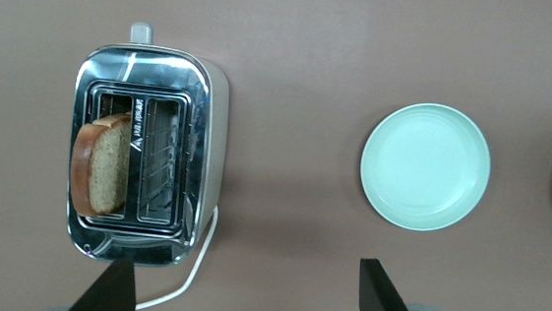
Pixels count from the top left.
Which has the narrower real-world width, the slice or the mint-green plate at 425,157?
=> slice
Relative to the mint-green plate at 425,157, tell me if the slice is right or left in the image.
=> left
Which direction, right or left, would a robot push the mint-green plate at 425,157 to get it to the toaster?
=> left
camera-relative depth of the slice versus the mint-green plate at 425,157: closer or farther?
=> closer
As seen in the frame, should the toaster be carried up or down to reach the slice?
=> down
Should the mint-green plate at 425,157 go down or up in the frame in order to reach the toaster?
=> up
